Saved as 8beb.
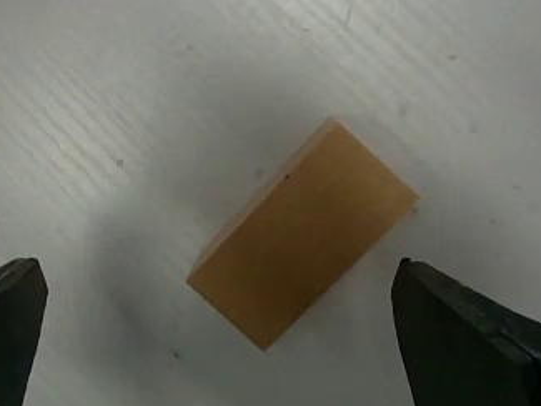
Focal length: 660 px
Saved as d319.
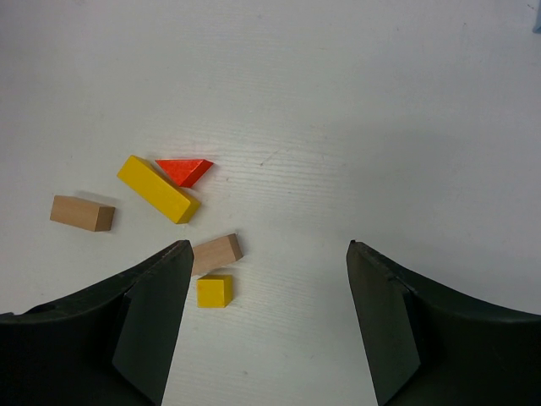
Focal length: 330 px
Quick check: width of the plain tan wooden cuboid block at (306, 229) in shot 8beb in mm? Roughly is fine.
27
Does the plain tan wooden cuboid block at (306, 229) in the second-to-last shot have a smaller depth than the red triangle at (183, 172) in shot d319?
yes
